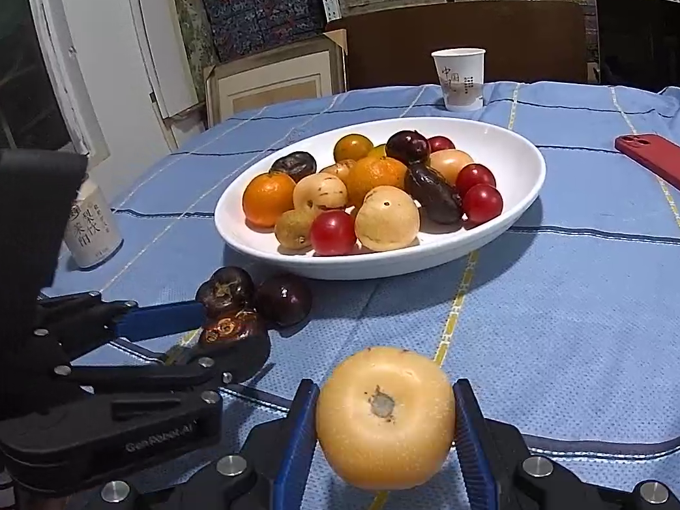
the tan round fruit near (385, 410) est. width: 0.038 metres
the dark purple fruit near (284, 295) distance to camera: 0.220 metres
